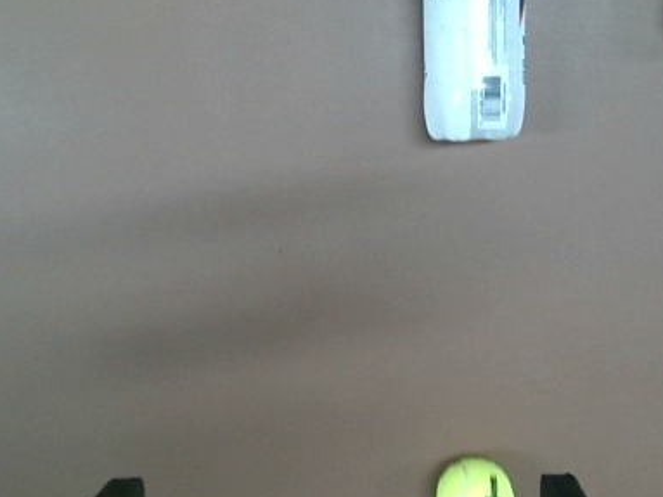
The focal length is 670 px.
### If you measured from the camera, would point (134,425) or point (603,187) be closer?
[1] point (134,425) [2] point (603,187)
[2] point (603,187)

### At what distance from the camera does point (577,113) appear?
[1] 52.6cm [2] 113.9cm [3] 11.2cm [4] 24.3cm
[1] 52.6cm

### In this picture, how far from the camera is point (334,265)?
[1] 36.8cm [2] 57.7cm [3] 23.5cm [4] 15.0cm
[2] 57.7cm

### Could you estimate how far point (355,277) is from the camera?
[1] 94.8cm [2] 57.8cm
[2] 57.8cm

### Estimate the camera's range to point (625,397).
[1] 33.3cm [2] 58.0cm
[2] 58.0cm

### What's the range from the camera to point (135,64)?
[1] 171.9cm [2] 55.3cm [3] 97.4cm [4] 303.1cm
[2] 55.3cm

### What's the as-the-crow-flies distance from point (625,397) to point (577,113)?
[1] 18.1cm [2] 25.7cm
[2] 25.7cm

